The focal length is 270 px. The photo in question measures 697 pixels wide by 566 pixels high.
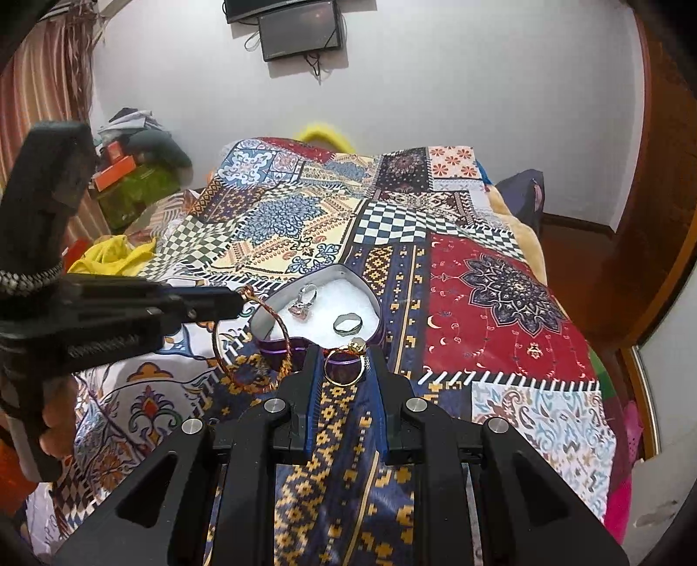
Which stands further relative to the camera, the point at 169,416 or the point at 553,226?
the point at 553,226

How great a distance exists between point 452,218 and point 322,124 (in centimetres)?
112.4

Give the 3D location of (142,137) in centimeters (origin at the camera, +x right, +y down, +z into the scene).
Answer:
(-118.2, -90.4, 109.1)

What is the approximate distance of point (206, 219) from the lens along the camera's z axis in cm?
50.6

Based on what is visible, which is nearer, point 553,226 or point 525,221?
point 525,221

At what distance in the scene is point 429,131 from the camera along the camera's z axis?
114.6 cm

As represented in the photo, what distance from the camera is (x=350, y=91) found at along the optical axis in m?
1.073

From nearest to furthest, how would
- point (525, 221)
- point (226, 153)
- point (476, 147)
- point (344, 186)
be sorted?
point (344, 186)
point (226, 153)
point (525, 221)
point (476, 147)

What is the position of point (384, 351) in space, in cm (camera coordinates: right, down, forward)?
(3.2, 4.5, 18.8)

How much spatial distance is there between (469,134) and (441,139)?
0.157 m

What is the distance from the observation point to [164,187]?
54.18 inches

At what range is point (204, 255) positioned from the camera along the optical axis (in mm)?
332

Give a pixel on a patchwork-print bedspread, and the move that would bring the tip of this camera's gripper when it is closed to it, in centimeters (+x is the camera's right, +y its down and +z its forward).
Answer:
(501,305), offset (13.6, -2.2, 6.9)

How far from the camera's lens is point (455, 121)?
1075mm

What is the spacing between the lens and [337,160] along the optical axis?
0.705 meters

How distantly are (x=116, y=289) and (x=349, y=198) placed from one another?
335 mm

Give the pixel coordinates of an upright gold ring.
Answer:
(344, 368)

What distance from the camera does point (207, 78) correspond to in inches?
40.94

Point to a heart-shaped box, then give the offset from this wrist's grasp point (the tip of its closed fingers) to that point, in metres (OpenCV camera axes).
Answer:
[262,320], offset (-0.060, -0.012, 0.067)

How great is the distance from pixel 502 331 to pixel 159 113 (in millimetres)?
2021
